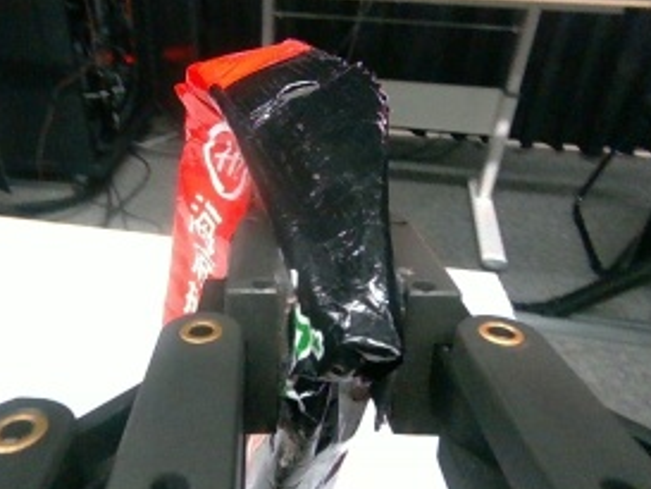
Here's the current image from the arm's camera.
### How far do you reckon the point at 556,41 is from the point at 158,46?
Options: 1.6 m | 0.8 m
1.6 m

### How far back from the lens is the point at 556,41?
Options: 2.9 m | 2.0 m | 5.8 m | 4.1 m
2.0 m

### which one is more distant the point at 58,13 or the point at 490,82
Options: the point at 490,82 | the point at 58,13
the point at 490,82

### The point at 490,82 to the point at 373,313, how far?
Options: 1.1 m | 3.6 m | 2.0 m | 0.6 m
2.0 m

### Could you check if the point at 158,46 is closer to the camera than 3.2 m?
Options: No | Yes
Yes

### At what distance from the camera does the point at 13,77 appear?
Options: 2.9 m | 1.4 m
1.4 m

### Give the depth of the point at 466,118 relative to the camera.
Options: 0.9 m | 1.8 m
1.8 m

